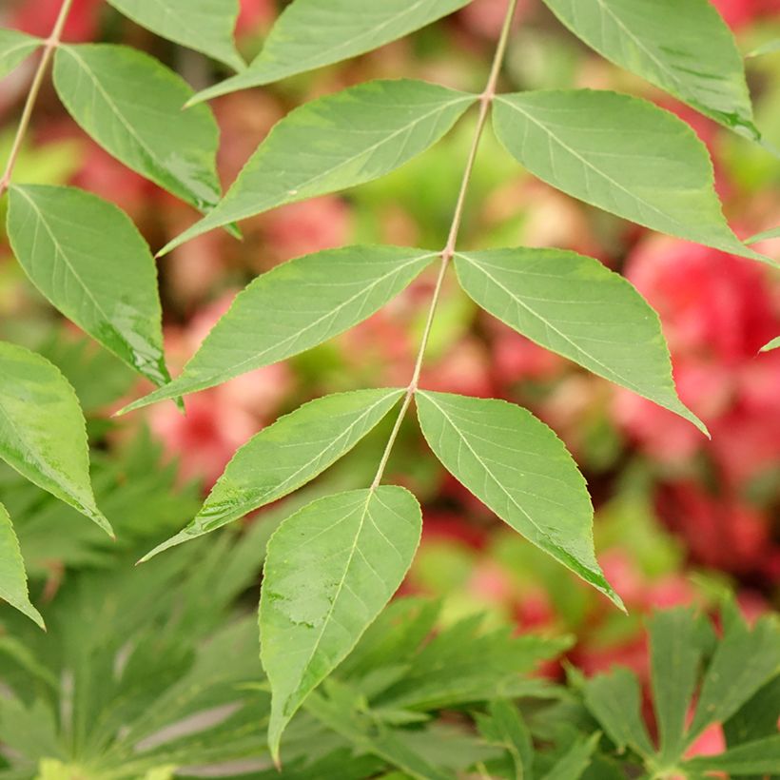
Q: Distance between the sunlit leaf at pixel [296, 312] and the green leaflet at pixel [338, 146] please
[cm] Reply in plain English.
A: approx 5.0 centimeters
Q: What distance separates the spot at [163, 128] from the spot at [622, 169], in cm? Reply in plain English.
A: Estimated: 12.8 centimeters.
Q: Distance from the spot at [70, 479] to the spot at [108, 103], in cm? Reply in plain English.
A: Somewhere around 11.9 centimeters.
